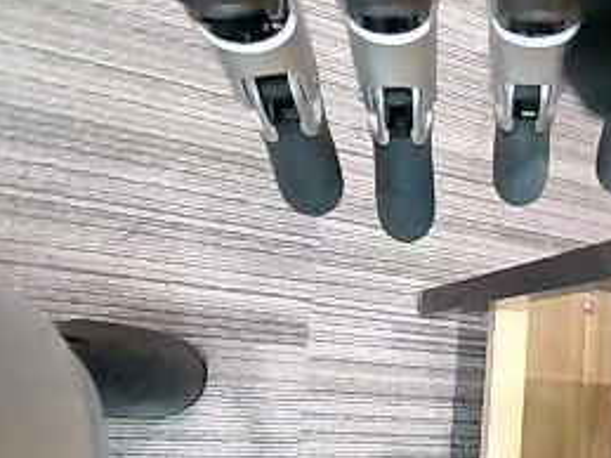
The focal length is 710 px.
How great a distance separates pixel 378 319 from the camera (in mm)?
598

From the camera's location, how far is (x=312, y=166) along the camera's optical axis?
0.533 ft

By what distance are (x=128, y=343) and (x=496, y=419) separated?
26.2cm

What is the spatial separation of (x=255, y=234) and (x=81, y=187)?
12.3 cm

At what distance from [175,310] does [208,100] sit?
163 mm

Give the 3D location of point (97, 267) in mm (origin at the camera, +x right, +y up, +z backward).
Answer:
(-142, -30, -552)

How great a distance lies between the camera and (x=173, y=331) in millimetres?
557

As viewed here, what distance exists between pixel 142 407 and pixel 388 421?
7.87 inches

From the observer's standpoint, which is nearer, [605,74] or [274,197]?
[605,74]

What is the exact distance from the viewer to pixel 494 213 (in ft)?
2.103

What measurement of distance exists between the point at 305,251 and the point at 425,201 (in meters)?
0.421

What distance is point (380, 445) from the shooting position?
0.581 m

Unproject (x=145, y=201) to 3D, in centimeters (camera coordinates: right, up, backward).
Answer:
(-11.2, 1.8, -56.7)

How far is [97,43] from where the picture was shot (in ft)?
1.890

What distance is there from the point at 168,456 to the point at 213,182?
0.208m

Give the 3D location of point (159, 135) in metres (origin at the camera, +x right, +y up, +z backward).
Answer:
(-0.103, 0.066, -0.577)

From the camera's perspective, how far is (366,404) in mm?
584

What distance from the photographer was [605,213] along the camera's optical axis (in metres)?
0.675

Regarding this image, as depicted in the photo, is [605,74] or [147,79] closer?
[605,74]

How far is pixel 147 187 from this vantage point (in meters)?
0.569
